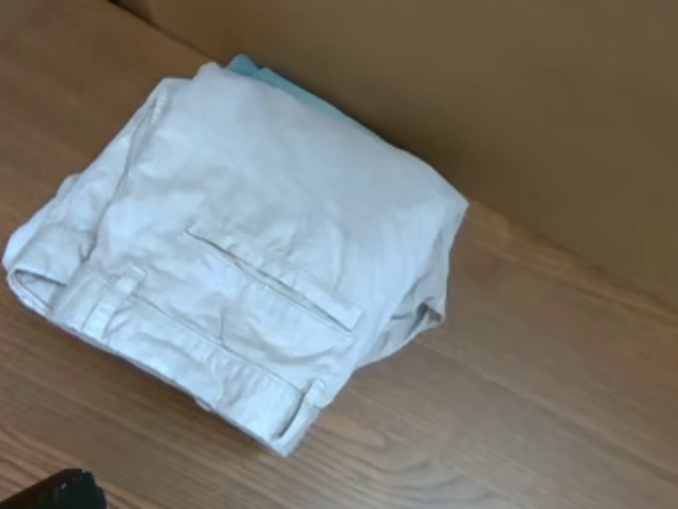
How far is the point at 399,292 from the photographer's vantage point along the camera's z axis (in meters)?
0.488

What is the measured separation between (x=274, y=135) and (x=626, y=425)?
0.406 m

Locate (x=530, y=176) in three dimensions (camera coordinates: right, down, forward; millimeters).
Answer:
(171, -70, 570)

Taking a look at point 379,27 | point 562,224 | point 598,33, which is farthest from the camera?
point 562,224

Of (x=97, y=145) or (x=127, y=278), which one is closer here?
(x=127, y=278)

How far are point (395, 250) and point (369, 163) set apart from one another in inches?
3.17

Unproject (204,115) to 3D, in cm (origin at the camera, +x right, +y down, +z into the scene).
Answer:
(-10.0, -10.5, 51.7)

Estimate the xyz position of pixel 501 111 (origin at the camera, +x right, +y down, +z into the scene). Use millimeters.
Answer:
(132, -115, 520)

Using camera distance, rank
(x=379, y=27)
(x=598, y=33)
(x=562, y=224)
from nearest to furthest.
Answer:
(x=598, y=33)
(x=379, y=27)
(x=562, y=224)

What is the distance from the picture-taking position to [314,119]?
1.801 feet

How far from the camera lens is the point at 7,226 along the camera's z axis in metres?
0.566

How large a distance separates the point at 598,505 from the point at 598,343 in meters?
0.152

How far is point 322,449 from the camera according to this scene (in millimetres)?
526

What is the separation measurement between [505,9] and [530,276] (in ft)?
0.908

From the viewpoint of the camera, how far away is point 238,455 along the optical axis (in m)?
0.514

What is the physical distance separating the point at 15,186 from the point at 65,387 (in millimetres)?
181

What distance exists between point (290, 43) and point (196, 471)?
1.192ft

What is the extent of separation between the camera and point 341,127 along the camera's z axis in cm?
55.1

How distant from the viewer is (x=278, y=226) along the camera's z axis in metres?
0.485

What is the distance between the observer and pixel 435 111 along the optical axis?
561 mm

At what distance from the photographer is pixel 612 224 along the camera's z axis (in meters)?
0.565

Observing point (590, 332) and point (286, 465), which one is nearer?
point (286, 465)

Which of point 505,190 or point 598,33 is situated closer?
point 598,33
